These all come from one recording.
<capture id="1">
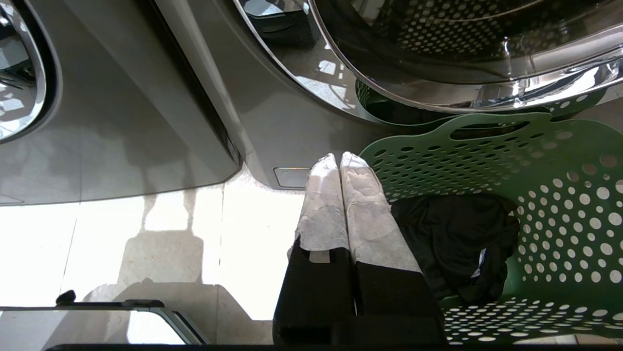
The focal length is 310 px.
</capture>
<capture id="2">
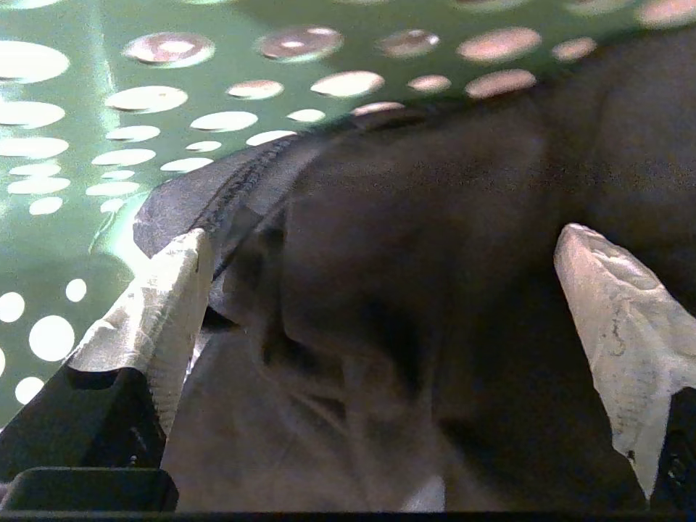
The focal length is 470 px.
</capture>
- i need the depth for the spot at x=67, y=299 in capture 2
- about 8.1 inches
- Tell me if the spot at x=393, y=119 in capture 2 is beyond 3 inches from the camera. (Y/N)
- Y
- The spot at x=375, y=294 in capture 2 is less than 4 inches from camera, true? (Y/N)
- N
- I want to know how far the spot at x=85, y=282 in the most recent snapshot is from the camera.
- about 8.4 inches
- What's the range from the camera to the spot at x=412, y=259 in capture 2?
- about 5.0 inches
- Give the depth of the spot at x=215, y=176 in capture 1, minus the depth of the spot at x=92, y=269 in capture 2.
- 17.9 inches
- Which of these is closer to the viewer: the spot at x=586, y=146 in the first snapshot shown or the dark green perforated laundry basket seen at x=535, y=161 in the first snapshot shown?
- the spot at x=586, y=146 in the first snapshot shown
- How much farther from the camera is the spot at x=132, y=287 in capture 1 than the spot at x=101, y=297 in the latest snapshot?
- 17.0 inches
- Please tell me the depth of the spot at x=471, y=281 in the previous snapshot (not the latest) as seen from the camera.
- about 23.3 inches
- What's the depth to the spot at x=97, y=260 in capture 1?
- about 26.4 inches
